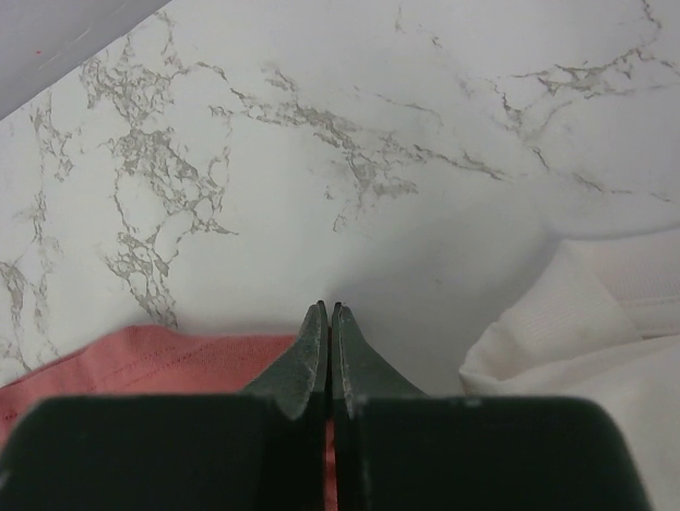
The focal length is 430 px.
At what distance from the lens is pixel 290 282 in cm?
16.1

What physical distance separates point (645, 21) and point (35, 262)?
263 mm

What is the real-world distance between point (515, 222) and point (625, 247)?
0.103ft

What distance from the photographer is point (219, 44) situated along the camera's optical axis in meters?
0.178

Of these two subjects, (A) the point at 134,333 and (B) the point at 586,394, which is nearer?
(B) the point at 586,394

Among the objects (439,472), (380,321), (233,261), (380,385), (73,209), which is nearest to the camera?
(439,472)

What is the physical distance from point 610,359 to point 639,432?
1.7cm

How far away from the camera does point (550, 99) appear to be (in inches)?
5.39

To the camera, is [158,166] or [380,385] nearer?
[380,385]

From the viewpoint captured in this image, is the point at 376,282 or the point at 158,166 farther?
the point at 158,166

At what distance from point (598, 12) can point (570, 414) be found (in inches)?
5.86

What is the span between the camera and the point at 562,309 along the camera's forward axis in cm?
11.3

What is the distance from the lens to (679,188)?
124 mm

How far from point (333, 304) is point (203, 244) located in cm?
6.1

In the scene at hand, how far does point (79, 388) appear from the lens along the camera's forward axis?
0.184 m

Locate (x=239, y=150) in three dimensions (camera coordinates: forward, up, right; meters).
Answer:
(0.172, 0.042, -0.041)

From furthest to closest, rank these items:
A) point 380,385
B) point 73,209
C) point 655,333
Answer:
point 73,209 → point 655,333 → point 380,385

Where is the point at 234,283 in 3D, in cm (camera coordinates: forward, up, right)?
(16.9, -1.1, -4.2)

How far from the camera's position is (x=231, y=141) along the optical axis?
0.173 m

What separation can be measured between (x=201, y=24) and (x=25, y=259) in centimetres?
14.1

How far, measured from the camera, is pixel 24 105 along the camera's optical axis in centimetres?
21.3

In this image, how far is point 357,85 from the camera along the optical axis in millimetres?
158

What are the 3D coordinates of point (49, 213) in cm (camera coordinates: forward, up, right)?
(20.3, 2.0, -14.0)
